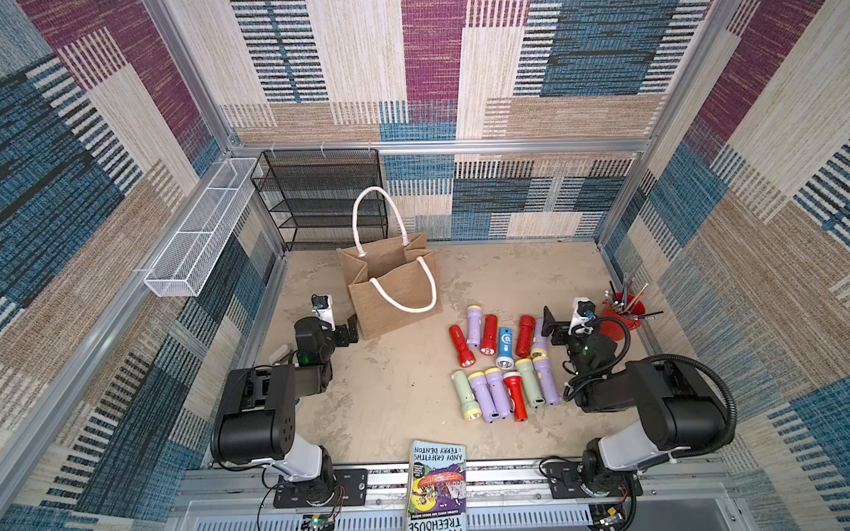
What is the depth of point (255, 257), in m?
1.110
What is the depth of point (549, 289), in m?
1.106
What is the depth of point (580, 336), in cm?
78.9
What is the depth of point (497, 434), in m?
0.821
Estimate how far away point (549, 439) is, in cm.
81.6
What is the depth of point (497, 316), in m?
1.025
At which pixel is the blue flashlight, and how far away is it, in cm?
(505, 361), 91.2 cm
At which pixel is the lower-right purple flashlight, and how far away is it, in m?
(494, 377), 0.873 m
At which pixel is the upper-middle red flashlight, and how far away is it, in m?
(488, 347), 0.943 m
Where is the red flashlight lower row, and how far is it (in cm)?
(513, 380), 87.1 cm
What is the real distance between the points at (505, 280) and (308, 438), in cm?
73.4
